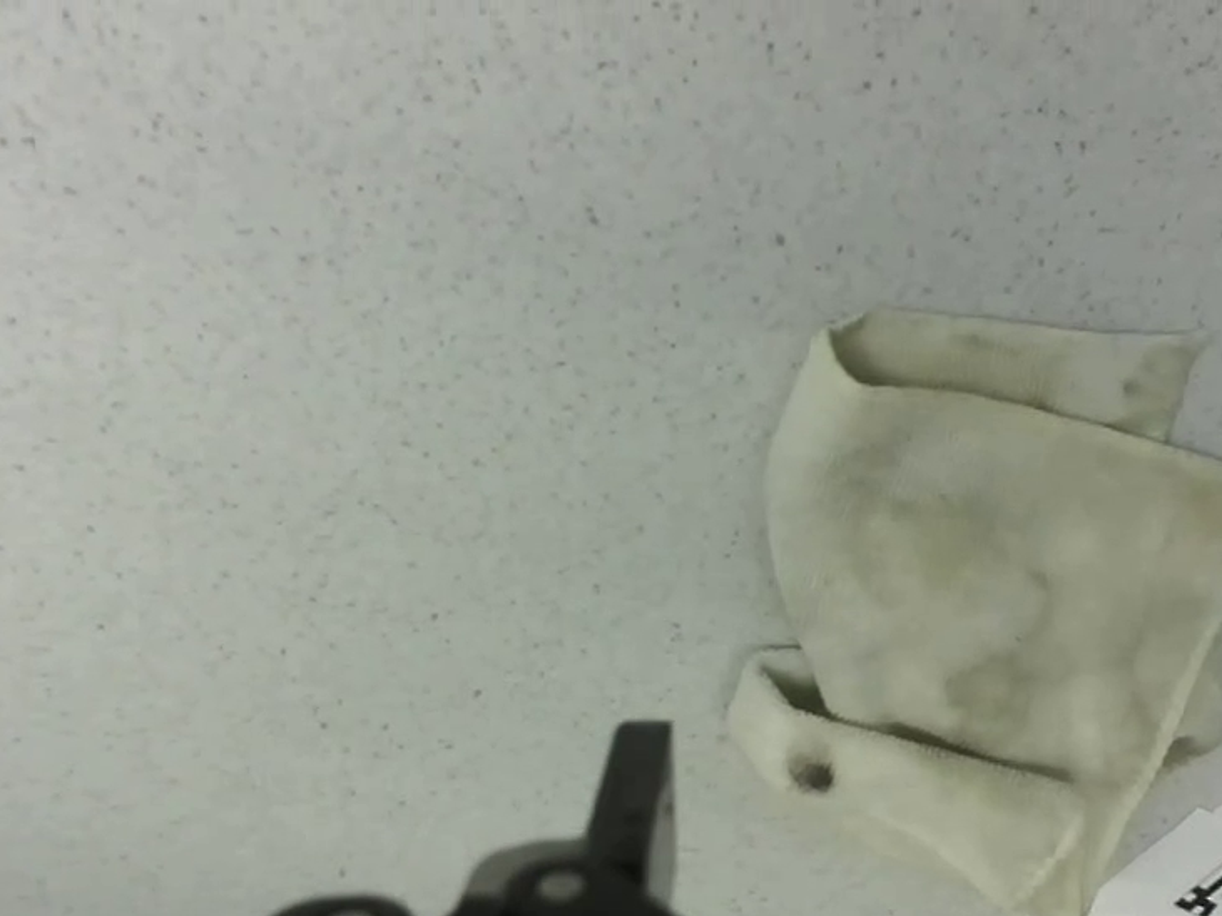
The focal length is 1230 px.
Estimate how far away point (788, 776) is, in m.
0.435
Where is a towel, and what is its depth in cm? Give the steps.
Pixel: (1018, 549)
Endpoints: (767, 520), (1215, 658)
Size in pixels = sqrt((1215 - 767)**2 + (658 - 520)**2) = 469 px
Physical size ~ 15.2 cm
Distance from the camera = focal length * physical size / size in pixels = 1230 * 15.2 / 469 = 39.9 cm
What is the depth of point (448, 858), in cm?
46.7
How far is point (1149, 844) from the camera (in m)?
0.479
